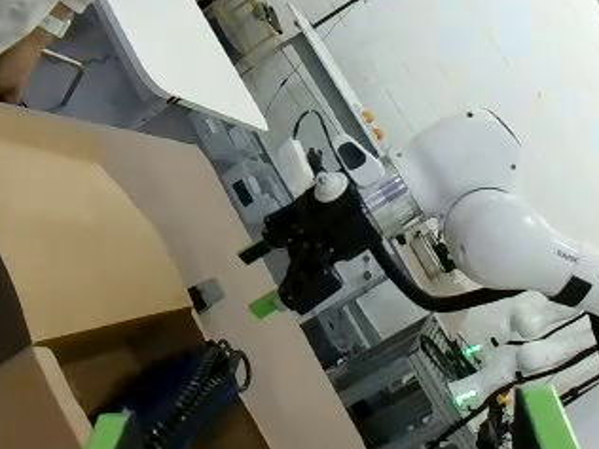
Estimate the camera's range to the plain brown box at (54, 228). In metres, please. ~0.508 m
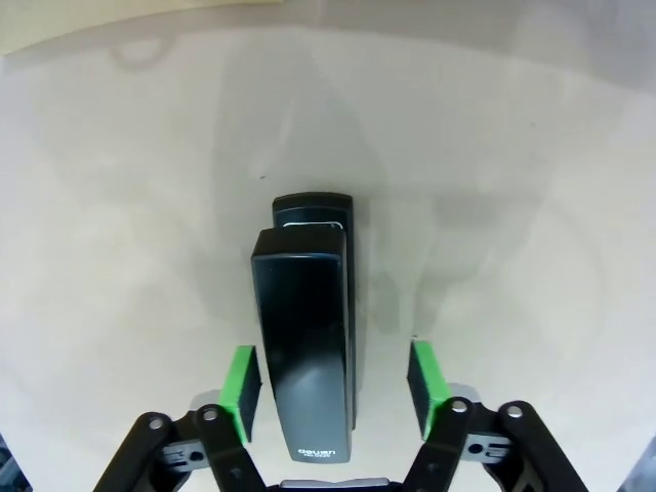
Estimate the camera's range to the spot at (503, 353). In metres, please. ~0.165 m
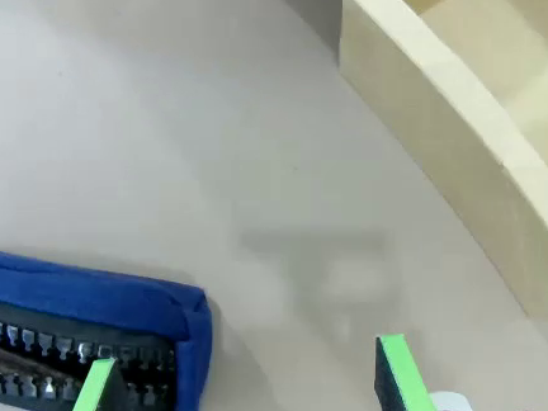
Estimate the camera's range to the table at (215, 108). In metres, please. ~0.264 m
